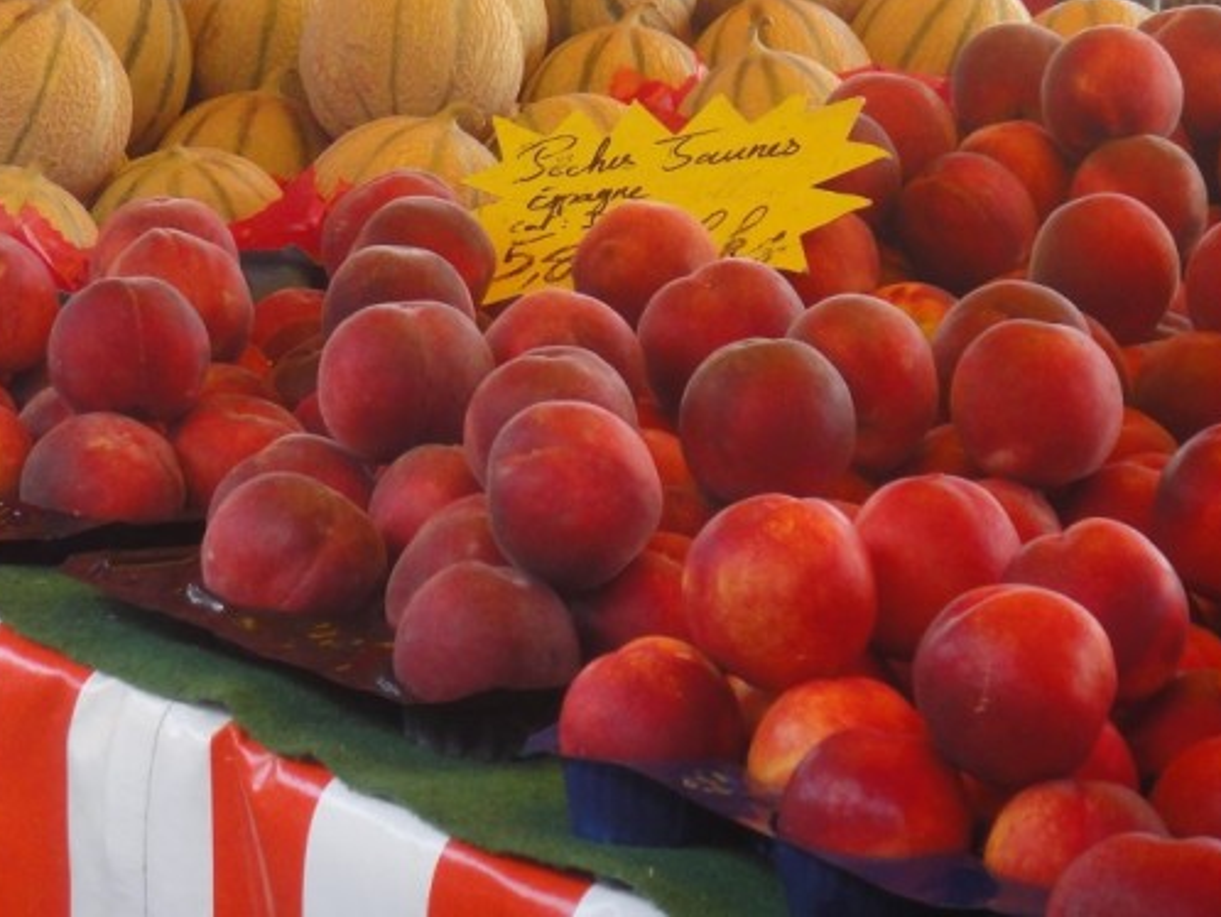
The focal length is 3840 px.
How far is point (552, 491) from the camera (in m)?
1.506
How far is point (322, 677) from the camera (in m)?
1.542
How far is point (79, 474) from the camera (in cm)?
162.8
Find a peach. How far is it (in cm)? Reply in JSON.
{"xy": [1013, 682], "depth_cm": 141.3}
